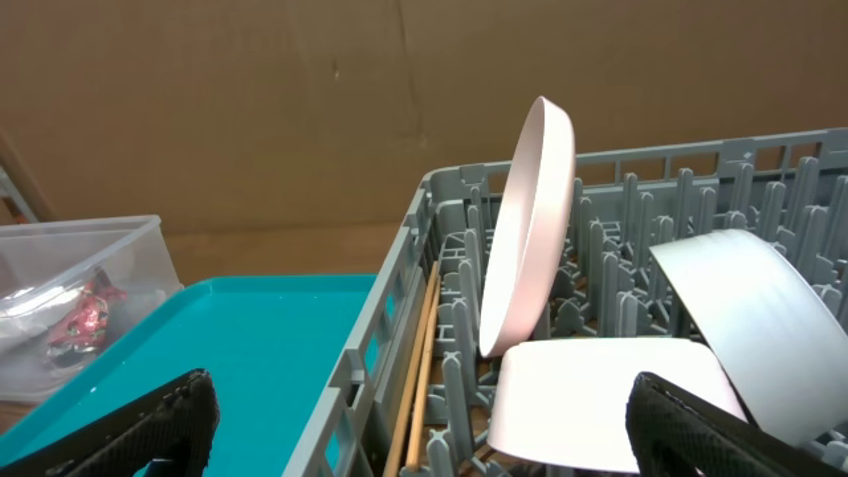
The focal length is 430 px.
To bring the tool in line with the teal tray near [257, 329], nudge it left.
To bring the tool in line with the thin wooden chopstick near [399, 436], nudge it left.
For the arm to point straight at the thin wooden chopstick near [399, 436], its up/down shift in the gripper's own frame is 16.3 centimetres down.
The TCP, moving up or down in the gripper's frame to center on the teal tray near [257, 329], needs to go 20.5 centimetres down.
